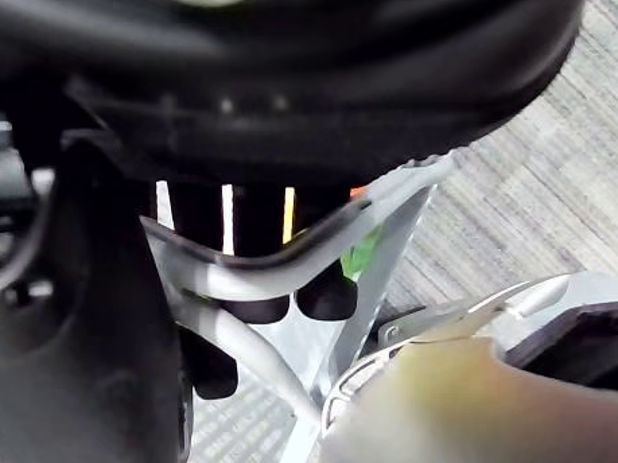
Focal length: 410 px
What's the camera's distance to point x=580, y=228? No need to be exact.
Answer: 60 cm
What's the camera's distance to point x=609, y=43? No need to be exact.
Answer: 59 cm
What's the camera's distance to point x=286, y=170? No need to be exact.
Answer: 6 cm
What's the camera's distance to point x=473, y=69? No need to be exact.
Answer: 5 cm
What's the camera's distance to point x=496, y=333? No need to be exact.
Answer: 12 cm
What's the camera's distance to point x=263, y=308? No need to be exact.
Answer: 10 cm
